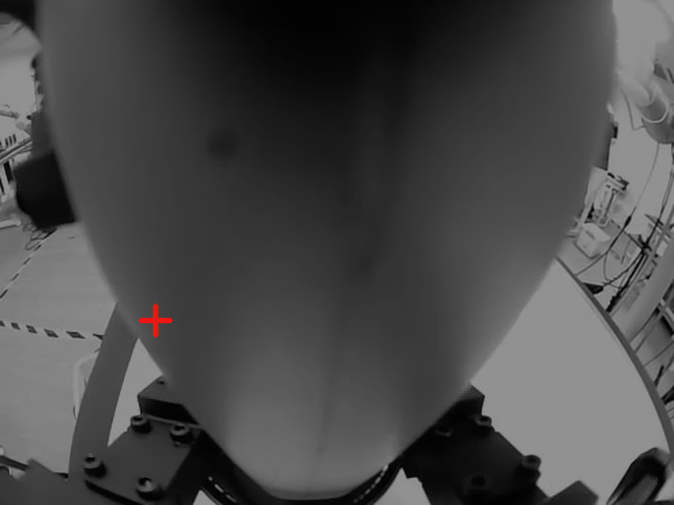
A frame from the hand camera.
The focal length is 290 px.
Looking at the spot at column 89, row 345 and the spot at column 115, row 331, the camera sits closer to the spot at column 115, row 331.
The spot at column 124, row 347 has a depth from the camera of 20 cm.
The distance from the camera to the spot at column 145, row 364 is 19 cm.
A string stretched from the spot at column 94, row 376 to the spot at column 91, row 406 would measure 3 cm.
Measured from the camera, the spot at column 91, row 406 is 14 cm away.
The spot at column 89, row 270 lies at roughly 125 cm from the camera.
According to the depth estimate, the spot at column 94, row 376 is 17 cm from the camera.
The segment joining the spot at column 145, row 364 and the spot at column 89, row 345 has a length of 122 cm.
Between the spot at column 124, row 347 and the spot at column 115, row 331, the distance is 3 cm.
